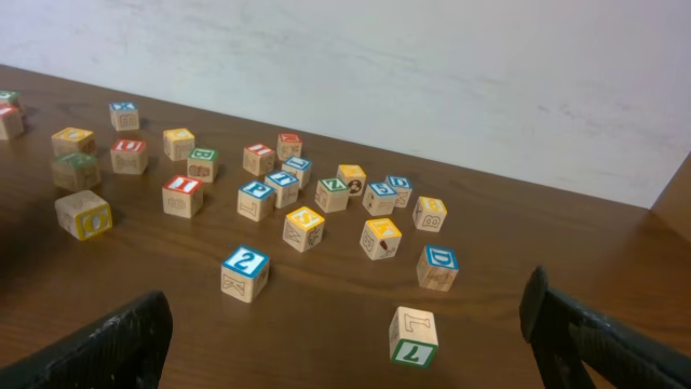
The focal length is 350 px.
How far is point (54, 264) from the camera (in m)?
0.285
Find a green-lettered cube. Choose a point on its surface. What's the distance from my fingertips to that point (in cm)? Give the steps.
Where the fingertips would meet: at (341, 321), depth ≈ 9.5 cm
Green-lettered cube: at (414, 344), depth ≈ 26.0 cm
Ahead = object depth − fingertip depth = 26.0 − 9.5 = 16.5 cm
Right of the fingertips ≈ 5.4 cm
Down from the fingertips ≈ 7.8 cm
Straight-line distance = √(ahead² + right² + down²) = √(16.5² + 5.4² + 7.8²) = 19.0 cm
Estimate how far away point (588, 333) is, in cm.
7.1
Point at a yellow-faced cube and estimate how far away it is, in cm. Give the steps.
Location: (303, 228)
Opposite edges: (286, 217), (320, 240)
Apparent size = √((320 − 286)² + (240 − 217)²) = 41 px
True size ≈ 4.4 cm
Distance from the camera = focal length × true size ÷ apparent size = 350 × 4.4 ÷ 41 = 37.6 cm
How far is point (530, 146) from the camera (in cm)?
59.7
